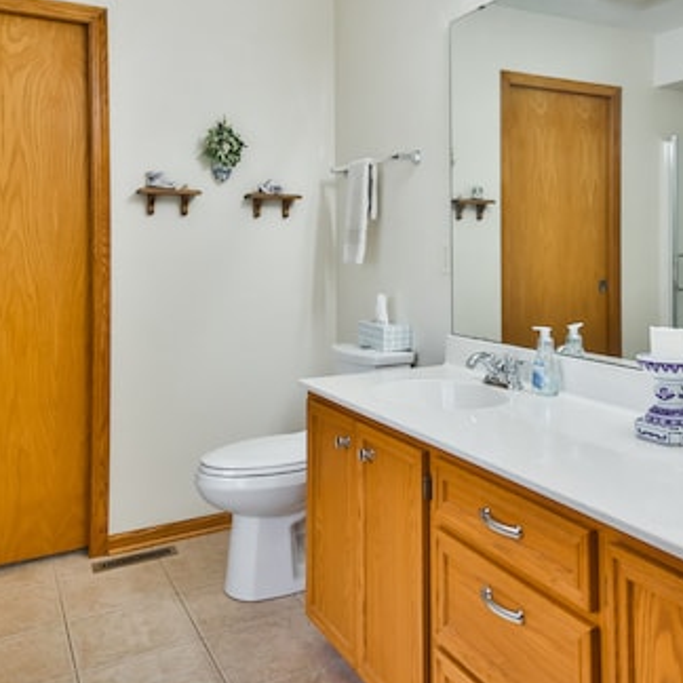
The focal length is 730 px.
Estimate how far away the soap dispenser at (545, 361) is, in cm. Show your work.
Edge pixels: (548, 326), (544, 395)
Physical span ~ 19.6 cm
Span in pixels = sqrt((548 - 544)**2 + (395 - 326)**2) = 69 px
Distance = focal length * physical span / span in pixels = 730 * 19.6 / 69 = 207.4 cm
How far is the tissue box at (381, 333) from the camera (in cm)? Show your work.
Edge pixels: (357, 334), (412, 340)
Physical span ~ 21.1 cm
Span in pixels = sqrt((412 - 357)**2 + (340 - 334)**2) = 55 px
Distance = focal length * physical span / span in pixels = 730 * 21.1 / 55 = 280.1 cm
